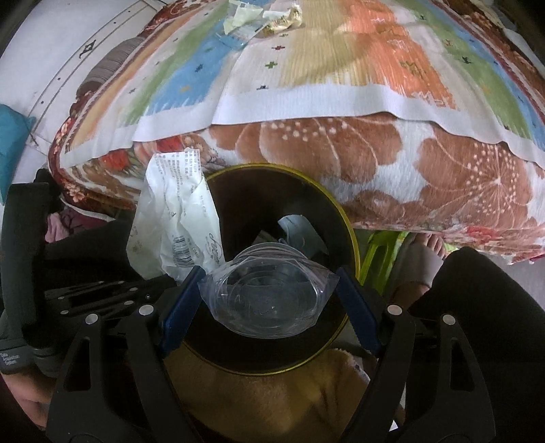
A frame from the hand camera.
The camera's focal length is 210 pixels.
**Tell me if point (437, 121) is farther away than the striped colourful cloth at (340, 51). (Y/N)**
N

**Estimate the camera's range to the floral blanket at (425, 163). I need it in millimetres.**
165

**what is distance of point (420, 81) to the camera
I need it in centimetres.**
16.7

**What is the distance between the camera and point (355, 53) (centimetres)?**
19.3

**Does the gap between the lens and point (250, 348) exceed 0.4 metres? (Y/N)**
N

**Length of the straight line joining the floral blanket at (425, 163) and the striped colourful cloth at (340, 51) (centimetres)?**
18.4

